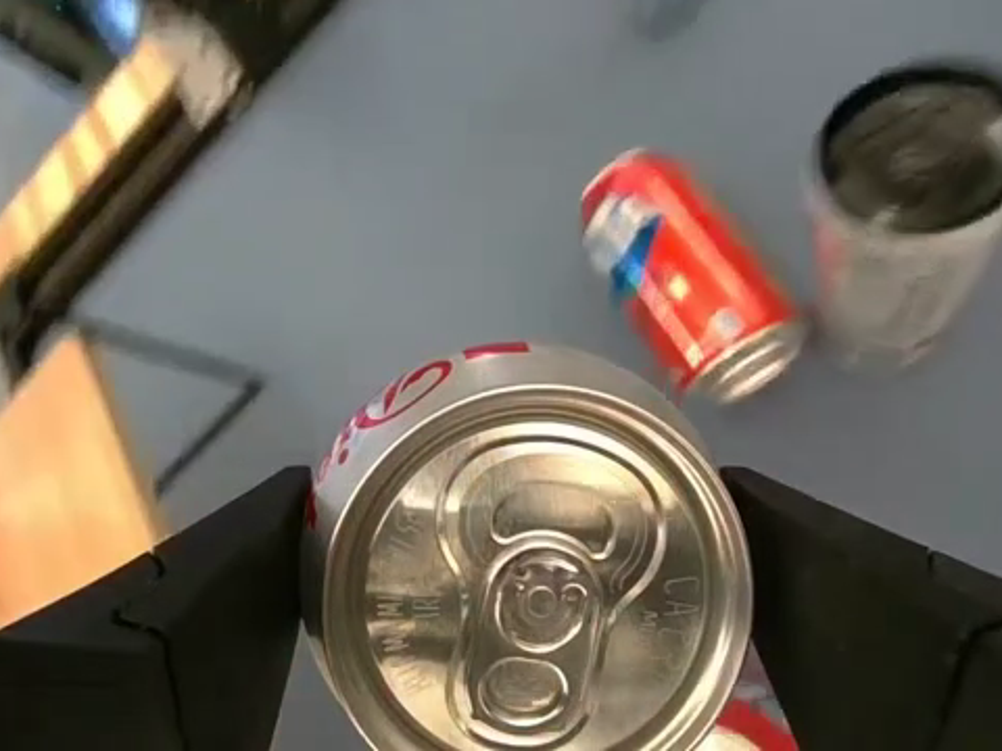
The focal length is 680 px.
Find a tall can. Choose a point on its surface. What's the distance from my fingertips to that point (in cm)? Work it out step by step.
Where the fingertips would meet: pixel (518, 499), depth ≈ 11.0 cm
Tall can: pixel (911, 205), depth ≈ 18.6 cm
Forward = object depth - fingertip depth = 18.6 - 11.0 = 7.6 cm
Right of the fingertips ≈ 11.7 cm
Down from the fingertips ≈ -6.8 cm
Total distance = sqrt(forward^2 + right^2 + down^2) = sqrt(7.6^2 + 11.7^2 + (-6.8)^2) = 15.5 cm
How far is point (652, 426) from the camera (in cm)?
8.5
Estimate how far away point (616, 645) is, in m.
0.085
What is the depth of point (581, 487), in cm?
8.5
